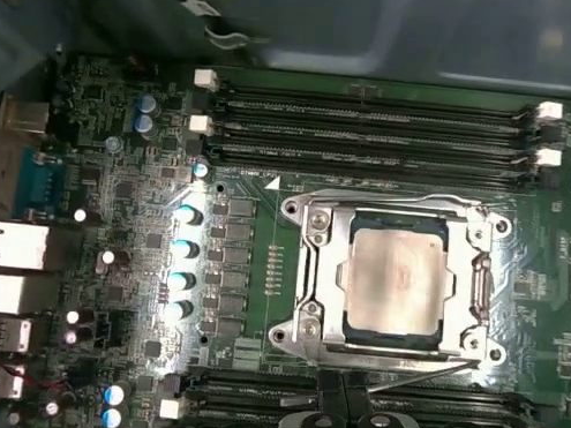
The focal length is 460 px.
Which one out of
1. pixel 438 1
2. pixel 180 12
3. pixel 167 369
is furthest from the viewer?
pixel 167 369

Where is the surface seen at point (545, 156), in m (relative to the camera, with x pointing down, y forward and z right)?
(-0.024, 0.185, 0.109)

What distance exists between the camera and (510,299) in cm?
19.5

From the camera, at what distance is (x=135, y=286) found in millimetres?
202

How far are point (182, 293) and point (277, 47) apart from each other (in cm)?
11.5

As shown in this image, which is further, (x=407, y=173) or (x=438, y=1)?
(x=407, y=173)

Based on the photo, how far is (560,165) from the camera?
201mm

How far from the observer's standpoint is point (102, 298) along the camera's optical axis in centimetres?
20.2

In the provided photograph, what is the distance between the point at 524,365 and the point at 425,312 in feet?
0.170

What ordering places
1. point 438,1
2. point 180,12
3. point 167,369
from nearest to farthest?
point 438,1 → point 180,12 → point 167,369

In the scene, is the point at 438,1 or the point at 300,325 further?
the point at 300,325

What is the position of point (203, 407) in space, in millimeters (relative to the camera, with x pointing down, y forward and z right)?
(81, 192, -34)

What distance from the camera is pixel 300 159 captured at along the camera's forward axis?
20.3cm

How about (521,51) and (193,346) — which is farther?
(193,346)

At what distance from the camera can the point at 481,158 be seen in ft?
0.657

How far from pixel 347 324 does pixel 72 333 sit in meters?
0.113

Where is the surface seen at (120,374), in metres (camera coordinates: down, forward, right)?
(0.068, 0.199, -0.070)

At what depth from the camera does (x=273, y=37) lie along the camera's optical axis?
194mm

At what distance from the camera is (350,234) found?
0.645 ft

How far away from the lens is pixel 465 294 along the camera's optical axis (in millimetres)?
190

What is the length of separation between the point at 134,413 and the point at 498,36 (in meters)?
0.210

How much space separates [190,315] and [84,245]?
5.6 cm

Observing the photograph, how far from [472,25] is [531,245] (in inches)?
3.91
